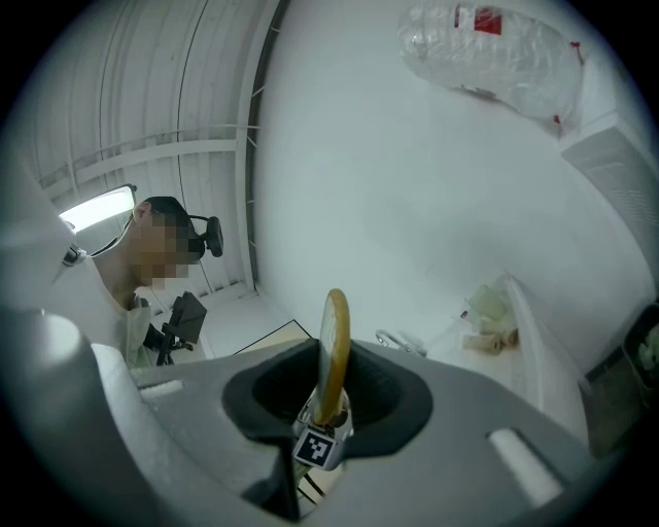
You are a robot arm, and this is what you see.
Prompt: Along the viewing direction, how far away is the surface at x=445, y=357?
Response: ~454 millimeters

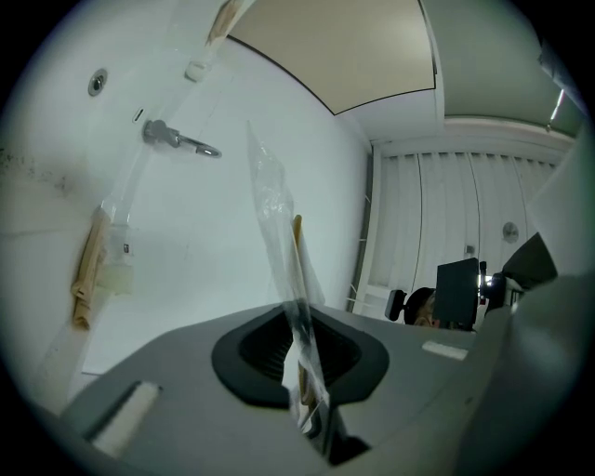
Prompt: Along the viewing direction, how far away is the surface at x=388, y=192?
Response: ~1631 millimeters

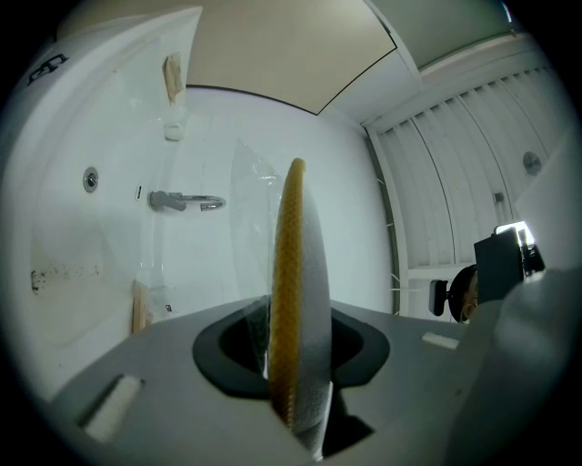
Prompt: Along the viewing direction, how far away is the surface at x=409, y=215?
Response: ~1281 millimeters

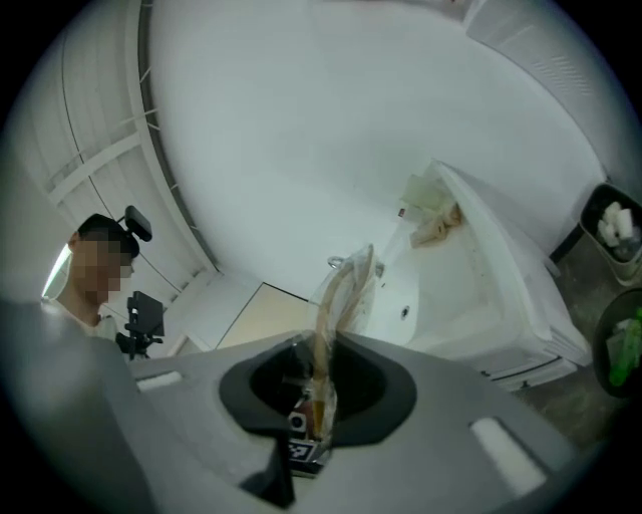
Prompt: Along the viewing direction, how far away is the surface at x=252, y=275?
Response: ~1656 millimeters

